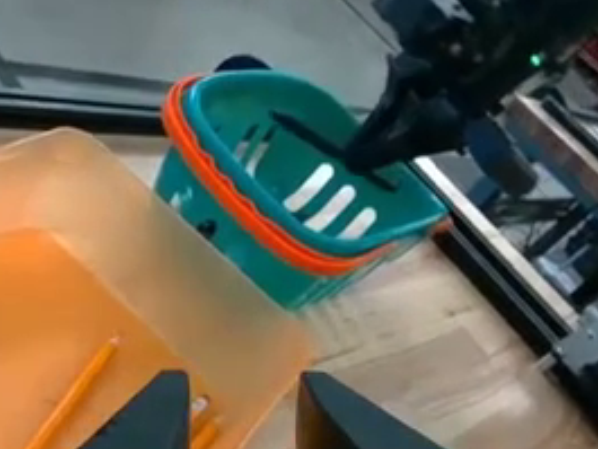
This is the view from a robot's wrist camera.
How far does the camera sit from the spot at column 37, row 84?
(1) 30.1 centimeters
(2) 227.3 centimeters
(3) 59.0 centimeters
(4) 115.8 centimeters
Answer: 2
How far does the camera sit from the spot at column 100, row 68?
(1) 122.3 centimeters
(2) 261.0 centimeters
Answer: 2
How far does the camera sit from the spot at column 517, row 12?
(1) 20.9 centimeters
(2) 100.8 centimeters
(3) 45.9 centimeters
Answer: 3
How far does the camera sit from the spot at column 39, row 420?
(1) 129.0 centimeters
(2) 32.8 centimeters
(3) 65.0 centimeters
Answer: 2
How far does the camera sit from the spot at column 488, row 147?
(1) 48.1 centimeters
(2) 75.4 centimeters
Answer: 1
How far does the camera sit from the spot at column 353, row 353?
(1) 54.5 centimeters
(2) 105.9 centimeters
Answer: 1
